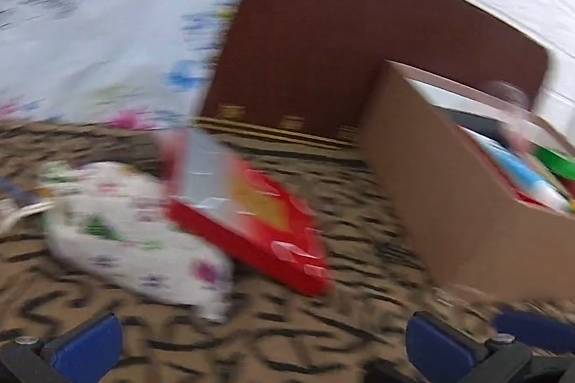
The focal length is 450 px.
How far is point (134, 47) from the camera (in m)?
0.419
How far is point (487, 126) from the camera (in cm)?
43.9
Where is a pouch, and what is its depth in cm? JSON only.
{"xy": [137, 238], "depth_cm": 26.0}
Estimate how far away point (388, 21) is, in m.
0.465
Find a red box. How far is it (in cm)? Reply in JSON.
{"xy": [251, 214], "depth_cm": 31.1}
